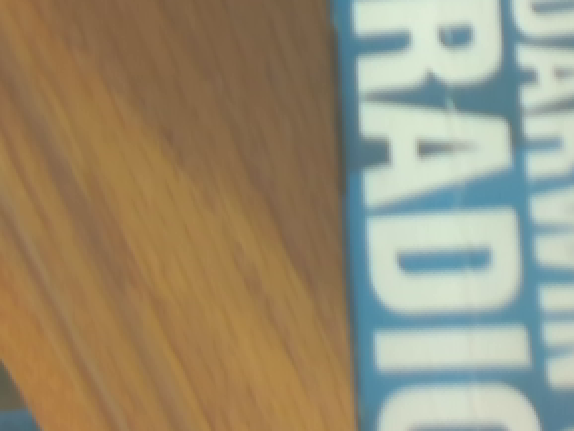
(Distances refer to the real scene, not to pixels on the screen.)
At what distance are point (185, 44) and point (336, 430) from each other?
85 millimetres

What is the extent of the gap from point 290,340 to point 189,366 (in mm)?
24

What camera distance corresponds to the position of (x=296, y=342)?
0.211m

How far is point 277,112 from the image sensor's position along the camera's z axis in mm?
177

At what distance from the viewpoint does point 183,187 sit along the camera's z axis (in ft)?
0.632

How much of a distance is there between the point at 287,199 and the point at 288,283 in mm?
19

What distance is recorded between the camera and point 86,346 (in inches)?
9.28

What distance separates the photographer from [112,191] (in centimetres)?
19.8

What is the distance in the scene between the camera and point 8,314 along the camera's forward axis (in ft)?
0.799

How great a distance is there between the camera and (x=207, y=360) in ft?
0.726

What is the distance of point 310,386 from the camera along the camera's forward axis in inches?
8.58

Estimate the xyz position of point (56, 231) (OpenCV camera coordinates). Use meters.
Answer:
(-0.040, 0.003, 0.212)

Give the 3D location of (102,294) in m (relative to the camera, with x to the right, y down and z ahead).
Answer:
(-0.033, 0.014, 0.220)

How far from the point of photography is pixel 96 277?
0.710 ft

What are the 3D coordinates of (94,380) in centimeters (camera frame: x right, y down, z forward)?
(-3.8, 3.2, 24.3)

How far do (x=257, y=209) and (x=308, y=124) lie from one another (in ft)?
0.068
